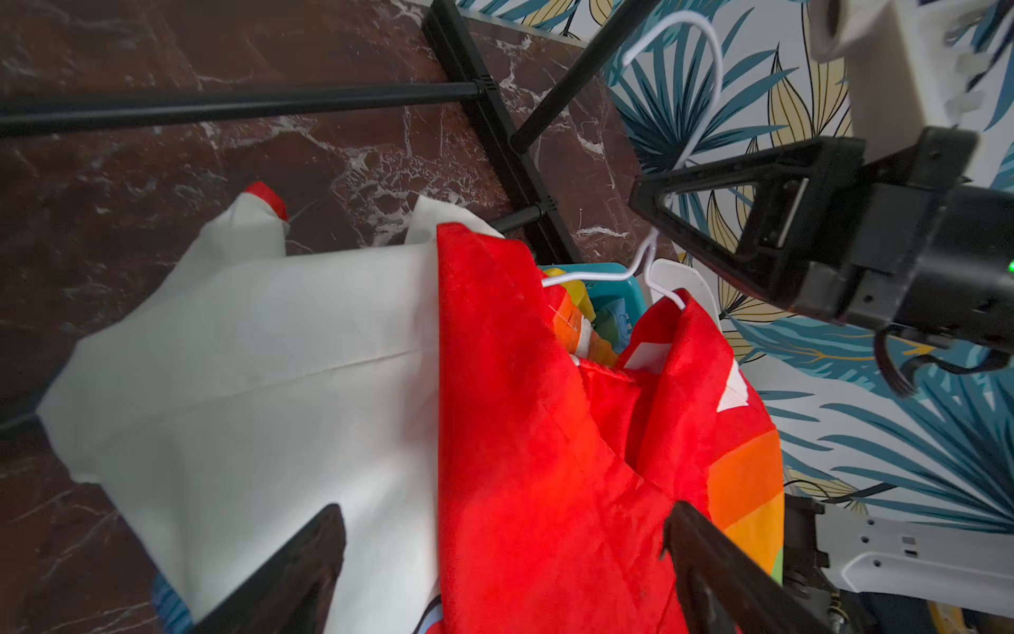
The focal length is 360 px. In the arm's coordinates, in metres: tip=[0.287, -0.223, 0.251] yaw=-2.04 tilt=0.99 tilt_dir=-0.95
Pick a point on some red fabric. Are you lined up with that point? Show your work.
Red fabric: at (575, 450)
Going straight down, the gripper lands at: (412, 497)
Offset right in the image ≈ 0.064 m
Offset up in the image ≈ 0.018 m
Image right, in the arm's axes = (cos(yaw), sin(yaw)) = (cos(-2.04), sin(-2.04)) = (-0.452, -0.892)
Image up, in the arm's axes = (-sin(yaw), cos(yaw)) = (0.892, -0.452)
Move = offset right × image right + offset up × image up = 0.064 × (-0.452, -0.892) + 0.018 × (0.892, -0.452) = (-0.013, -0.065) m
New position = tip + move = (0.287, -0.223) + (-0.013, -0.065) = (0.274, -0.288) m
Length of the move = √((-0.013)² + (-0.065)²) = 0.066 m
Lined up (within 0.02 m)? 0.066 ≥ 0.02, so no
